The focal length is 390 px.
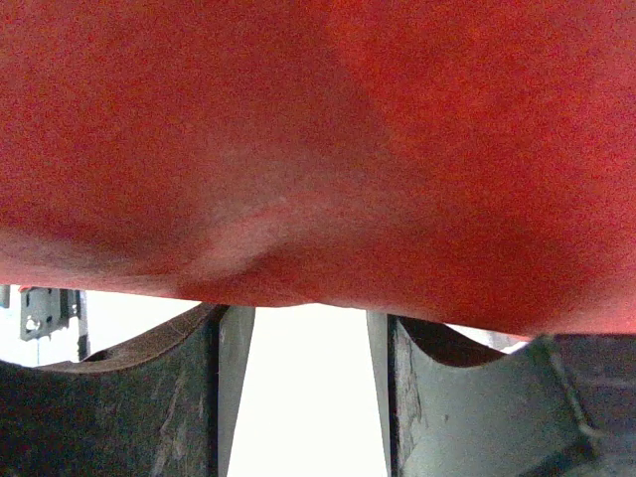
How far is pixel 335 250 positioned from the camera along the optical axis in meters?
0.070

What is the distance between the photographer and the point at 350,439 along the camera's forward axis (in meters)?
0.252

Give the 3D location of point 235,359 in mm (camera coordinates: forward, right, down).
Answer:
(114, -27, 36)

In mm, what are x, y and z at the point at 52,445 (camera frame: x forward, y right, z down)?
(44, -31, 24)

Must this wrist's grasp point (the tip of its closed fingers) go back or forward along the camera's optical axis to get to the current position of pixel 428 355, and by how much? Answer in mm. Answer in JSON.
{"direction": "back", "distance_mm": 78}

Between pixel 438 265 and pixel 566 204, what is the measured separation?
0.074ft

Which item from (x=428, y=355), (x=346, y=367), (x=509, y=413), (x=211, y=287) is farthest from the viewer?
(x=346, y=367)

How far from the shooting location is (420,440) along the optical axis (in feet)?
0.230

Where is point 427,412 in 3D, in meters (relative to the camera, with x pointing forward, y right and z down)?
(0.065, 0.017, 0.030)

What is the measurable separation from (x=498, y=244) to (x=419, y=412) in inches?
1.29

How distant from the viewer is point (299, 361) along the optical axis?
280 millimetres

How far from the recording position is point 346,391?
26.0 cm

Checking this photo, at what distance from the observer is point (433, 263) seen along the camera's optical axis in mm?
69

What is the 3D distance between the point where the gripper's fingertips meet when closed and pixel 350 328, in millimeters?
130

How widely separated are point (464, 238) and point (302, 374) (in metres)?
0.239

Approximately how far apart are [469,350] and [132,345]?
0.069 metres

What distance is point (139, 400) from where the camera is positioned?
0.187 feet

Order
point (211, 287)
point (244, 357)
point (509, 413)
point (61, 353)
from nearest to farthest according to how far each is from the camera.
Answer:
point (509, 413)
point (211, 287)
point (244, 357)
point (61, 353)

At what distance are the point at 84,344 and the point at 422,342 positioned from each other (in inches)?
16.20

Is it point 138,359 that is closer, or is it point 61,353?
point 138,359

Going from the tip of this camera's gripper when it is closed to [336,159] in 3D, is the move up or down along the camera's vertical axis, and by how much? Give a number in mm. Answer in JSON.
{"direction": "up", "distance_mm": 27}

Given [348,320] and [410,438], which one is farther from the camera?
[348,320]

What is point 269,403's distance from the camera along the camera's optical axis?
28.3 cm

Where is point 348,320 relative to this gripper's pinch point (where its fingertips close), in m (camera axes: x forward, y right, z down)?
(0.121, 0.019, 0.042)

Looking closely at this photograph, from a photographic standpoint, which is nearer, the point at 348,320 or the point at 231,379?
the point at 231,379

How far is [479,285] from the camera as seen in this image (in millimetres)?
73

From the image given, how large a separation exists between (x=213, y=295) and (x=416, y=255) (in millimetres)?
55
